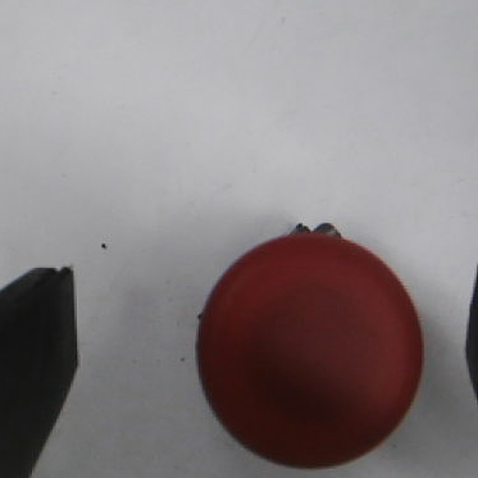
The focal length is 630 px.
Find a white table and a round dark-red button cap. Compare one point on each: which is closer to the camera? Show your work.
White table: at (378, 40), depth ≈ 19.3 cm
Round dark-red button cap: at (310, 351), depth ≈ 10.5 cm
Comparison: 10.5 < 19.3
Answer: round dark-red button cap
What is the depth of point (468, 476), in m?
0.177
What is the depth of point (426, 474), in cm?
17.6
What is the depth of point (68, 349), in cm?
10.8
